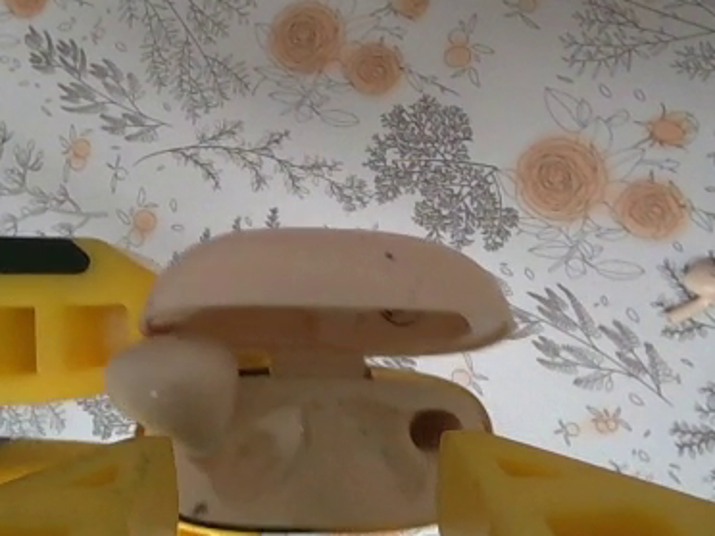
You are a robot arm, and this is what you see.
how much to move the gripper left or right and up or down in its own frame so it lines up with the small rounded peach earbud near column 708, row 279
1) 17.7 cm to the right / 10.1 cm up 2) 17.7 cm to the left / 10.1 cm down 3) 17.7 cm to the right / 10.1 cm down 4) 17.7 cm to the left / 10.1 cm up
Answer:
3
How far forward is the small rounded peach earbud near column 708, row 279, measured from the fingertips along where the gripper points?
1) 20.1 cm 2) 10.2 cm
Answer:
1
